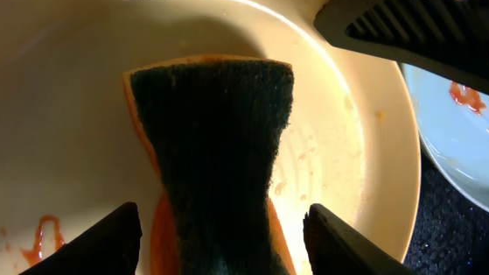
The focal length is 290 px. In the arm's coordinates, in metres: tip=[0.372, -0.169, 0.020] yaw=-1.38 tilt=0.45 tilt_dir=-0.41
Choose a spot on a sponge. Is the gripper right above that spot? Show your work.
Sponge: pixel (209, 101)
Spot straight below the gripper: (220, 218)
Error right in the image ≈ -0.007 m
Error up in the image ≈ 0.039 m
Image right, in the arm's axes = (cos(yaw), sin(yaw)) = (cos(-1.38), sin(-1.38)) = (0.190, -0.982)
Image up, in the arm's axes = (-sin(yaw), cos(yaw)) = (0.982, 0.190)
Move = error right × image right + error up × image up = -0.007 × (0.190, -0.982) + 0.039 × (0.982, 0.190) = (0.037, 0.014) m
Target = tip + move = (0.372, -0.169) + (0.037, 0.014) = (0.409, -0.155) m
Distance to move = √(0.037² + 0.014²) = 0.040 m
Lined up (within 0.02 m)? 0.040 ≥ 0.02, so no
